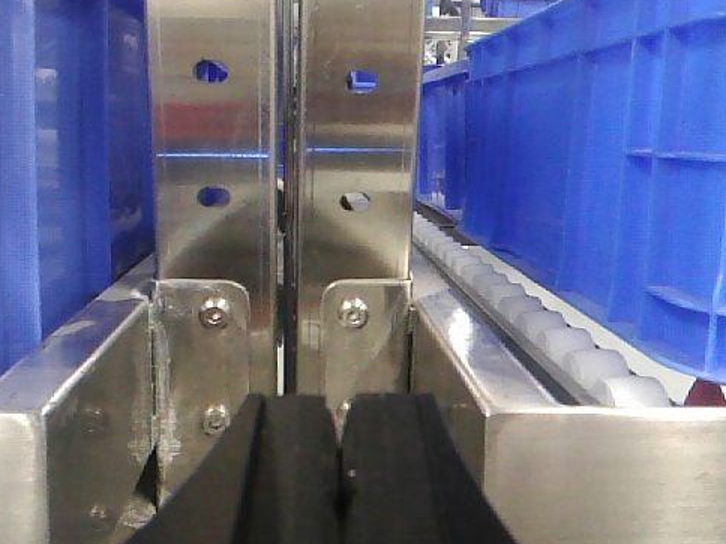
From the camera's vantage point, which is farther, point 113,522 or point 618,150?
point 618,150

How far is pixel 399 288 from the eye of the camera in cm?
30.6

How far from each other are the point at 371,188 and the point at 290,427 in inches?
7.35

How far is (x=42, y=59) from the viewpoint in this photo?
0.262 meters

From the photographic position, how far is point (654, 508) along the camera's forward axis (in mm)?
199

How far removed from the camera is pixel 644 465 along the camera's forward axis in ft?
0.648

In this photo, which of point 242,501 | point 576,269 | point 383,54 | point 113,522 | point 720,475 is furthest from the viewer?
point 576,269

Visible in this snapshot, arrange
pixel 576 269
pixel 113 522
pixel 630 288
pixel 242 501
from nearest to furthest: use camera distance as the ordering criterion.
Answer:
1. pixel 242 501
2. pixel 113 522
3. pixel 630 288
4. pixel 576 269

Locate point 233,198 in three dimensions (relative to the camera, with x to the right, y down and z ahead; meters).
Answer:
(-0.048, -0.027, 0.270)

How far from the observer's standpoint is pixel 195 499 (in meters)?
0.082

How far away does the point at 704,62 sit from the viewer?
266mm

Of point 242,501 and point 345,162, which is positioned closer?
point 242,501

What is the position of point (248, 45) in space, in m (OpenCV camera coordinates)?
(-0.041, -0.080, 0.258)

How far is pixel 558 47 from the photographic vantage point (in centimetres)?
39.7

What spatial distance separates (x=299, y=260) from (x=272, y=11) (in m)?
0.090

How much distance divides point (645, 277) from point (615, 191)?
0.047 meters

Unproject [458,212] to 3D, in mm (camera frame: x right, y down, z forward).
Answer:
(82, -52, 650)

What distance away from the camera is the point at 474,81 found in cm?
56.4

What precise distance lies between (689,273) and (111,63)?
26.4 cm

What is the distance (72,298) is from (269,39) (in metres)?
0.139

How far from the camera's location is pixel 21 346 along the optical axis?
0.260 metres

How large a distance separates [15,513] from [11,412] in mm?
24

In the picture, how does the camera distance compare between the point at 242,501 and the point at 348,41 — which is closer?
the point at 242,501
